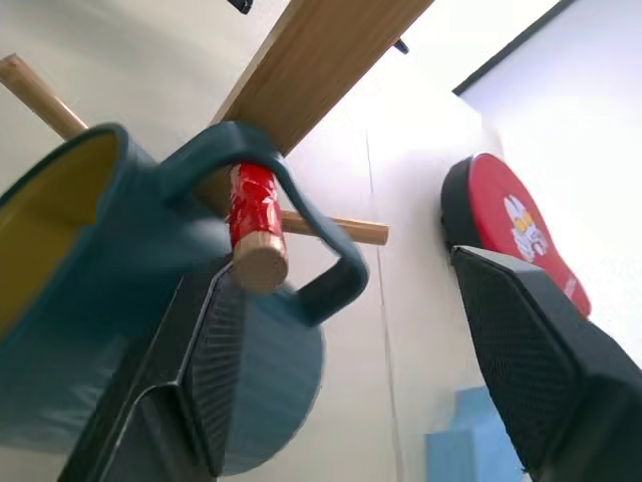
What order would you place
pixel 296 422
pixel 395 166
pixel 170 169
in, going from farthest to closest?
1. pixel 395 166
2. pixel 296 422
3. pixel 170 169

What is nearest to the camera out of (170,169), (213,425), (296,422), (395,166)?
(213,425)

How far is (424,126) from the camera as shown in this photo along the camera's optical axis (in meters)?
0.586

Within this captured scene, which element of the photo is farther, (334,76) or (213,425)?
(334,76)

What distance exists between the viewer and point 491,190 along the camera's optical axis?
0.461 m

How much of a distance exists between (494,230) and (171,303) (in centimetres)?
40.6

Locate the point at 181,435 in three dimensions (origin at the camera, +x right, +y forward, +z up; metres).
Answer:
(-0.021, 0.062, -0.031)

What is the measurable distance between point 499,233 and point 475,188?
5.6 centimetres

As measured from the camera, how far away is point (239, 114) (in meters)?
0.119

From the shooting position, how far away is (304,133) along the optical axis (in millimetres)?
123

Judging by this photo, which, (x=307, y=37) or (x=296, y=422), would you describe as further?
(x=296, y=422)

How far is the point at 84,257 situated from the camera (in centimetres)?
7.6

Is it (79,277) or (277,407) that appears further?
(277,407)

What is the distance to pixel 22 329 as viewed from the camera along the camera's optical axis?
82mm

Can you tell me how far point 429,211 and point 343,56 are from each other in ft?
1.301

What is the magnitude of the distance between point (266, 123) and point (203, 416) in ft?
0.281

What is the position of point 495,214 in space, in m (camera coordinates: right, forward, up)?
(0.199, 0.440, 0.030)

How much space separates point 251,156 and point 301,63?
34mm

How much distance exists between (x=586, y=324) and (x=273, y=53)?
3.72 inches

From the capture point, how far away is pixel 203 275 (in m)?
0.083

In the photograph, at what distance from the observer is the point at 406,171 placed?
0.488m

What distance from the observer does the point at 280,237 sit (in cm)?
7.7

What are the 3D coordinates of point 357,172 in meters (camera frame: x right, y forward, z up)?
(0.044, 0.419, 0.072)
